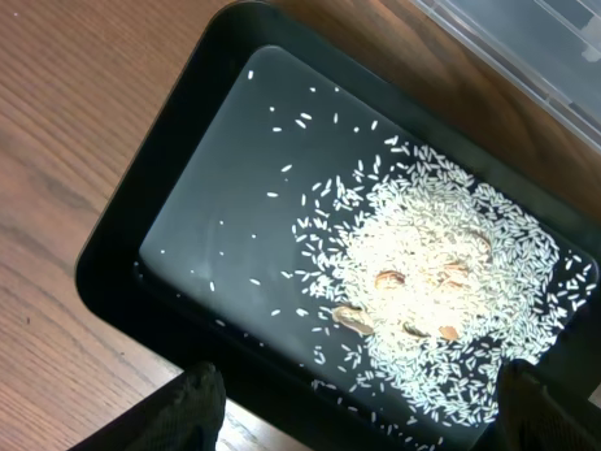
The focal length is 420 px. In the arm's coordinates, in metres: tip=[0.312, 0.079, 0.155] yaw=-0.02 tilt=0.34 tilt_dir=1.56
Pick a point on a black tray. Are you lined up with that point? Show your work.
Black tray: pixel (133, 234)
Where the gripper would land: (356, 259)
Error right in the image ≈ -0.131 m
Error up in the image ≈ 0.015 m
Image right, in the arm's axes = (cos(yaw), sin(yaw)) = (cos(-0.02), sin(-0.02)) = (1.000, -0.020)
Image up, in the arm's axes = (-sin(yaw), cos(yaw)) = (0.020, 1.000)
Move = error right × image right + error up × image up = -0.131 × (1.000, -0.020) + 0.015 × (0.020, 1.000) = (-0.131, 0.018) m
New position = tip + move = (0.312, 0.079) + (-0.131, 0.018) = (0.181, 0.097) m
Length of the move = √((-0.131)² + 0.018²) = 0.132 m
Lined up (within 0.02 m)? 0.132 ≥ 0.02, so no
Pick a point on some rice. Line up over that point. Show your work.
Rice: pixel (444, 286)
Where the gripper would land: (356, 259)
Error right in the image ≈ 0.054 m
Error up in the image ≈ -0.016 m
Image right, in the arm's axes = (cos(yaw), sin(yaw)) = (cos(-0.02), sin(-0.02)) = (1.000, -0.020)
Image up, in the arm's axes = (-sin(yaw), cos(yaw)) = (0.020, 1.000)
Move = error right × image right + error up × image up = 0.054 × (1.000, -0.020) + (-0.016) × (0.020, 1.000) = (0.054, -0.017) m
New position = tip + move = (0.312, 0.079) + (0.054, -0.017) = (0.366, 0.062) m
Length of the move = √(0.054² + (-0.017)²) = 0.057 m
Lined up already (within 0.02 m)? 0.057 ≥ 0.02, so no
